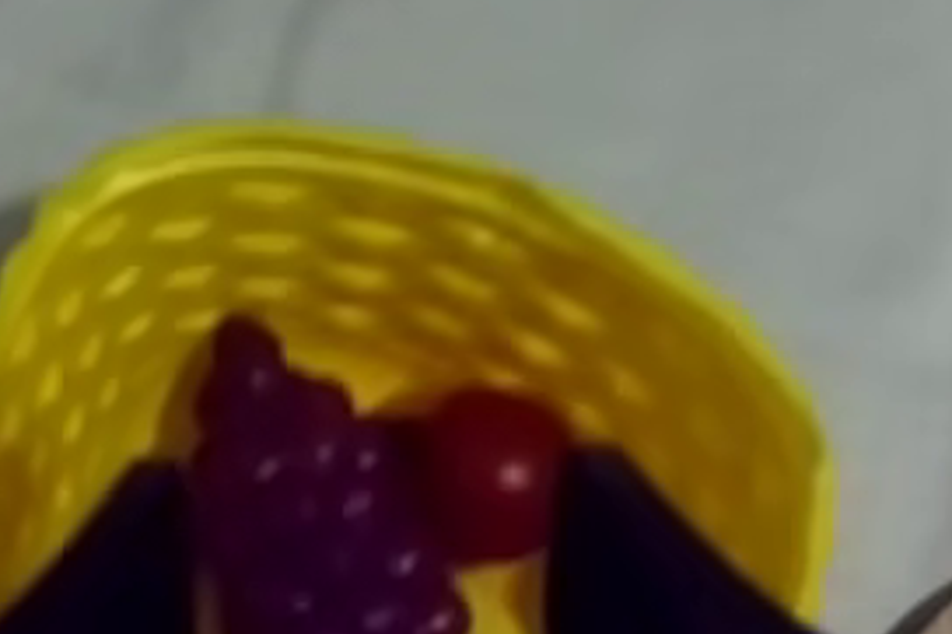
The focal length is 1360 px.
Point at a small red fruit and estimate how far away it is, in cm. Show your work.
Pixel: (491, 471)
Endpoints: (479, 386), (510, 558)
Span in pixels = √((510 − 479)² + (558 − 386)²) = 175 px
Real span ≈ 4.6 cm
Depth = focal length × real span ÷ span in pixels = 1360 × 4.6 ÷ 175 = 35.7 cm
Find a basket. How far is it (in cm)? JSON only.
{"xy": [47, 359], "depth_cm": 29.7}
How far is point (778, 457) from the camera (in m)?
0.29
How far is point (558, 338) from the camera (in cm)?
33.3
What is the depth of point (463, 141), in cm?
42.2
